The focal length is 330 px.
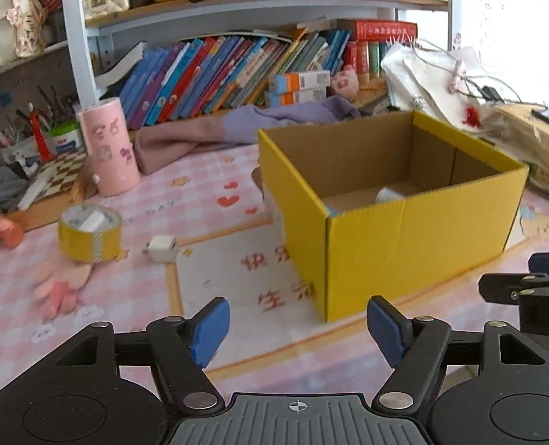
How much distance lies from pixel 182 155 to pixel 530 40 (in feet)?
5.464

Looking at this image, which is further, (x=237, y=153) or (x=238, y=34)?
(x=238, y=34)

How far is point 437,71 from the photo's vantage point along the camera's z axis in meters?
0.633

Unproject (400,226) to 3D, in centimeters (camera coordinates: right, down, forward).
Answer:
(9.6, 0.3, 24.4)

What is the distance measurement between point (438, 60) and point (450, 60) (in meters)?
0.042

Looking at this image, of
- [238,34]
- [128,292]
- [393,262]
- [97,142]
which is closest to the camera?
[393,262]

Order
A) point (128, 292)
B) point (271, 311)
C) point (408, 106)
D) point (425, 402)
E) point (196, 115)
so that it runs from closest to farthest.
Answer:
1. point (425, 402)
2. point (271, 311)
3. point (128, 292)
4. point (408, 106)
5. point (196, 115)

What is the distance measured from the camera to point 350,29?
2.567 feet

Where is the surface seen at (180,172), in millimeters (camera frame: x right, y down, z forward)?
(-171, -90, 587)

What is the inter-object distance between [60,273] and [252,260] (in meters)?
0.247

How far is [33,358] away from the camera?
0.262 meters

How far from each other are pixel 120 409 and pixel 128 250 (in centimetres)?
38.7

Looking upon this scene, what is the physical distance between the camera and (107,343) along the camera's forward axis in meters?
0.081

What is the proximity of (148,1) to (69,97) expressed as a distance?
375 mm

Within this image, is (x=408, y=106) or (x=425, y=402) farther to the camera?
(x=408, y=106)

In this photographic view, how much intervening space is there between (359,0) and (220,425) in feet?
3.043

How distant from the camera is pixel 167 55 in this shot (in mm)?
669

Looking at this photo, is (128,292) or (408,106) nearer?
(128,292)

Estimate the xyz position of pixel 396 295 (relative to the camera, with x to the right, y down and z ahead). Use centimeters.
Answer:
(11.4, 6.9, 29.3)

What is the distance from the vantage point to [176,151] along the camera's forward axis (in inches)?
24.80

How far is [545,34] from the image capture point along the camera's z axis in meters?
1.080

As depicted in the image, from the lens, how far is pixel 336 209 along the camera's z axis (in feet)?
1.451

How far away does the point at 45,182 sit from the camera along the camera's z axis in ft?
1.705
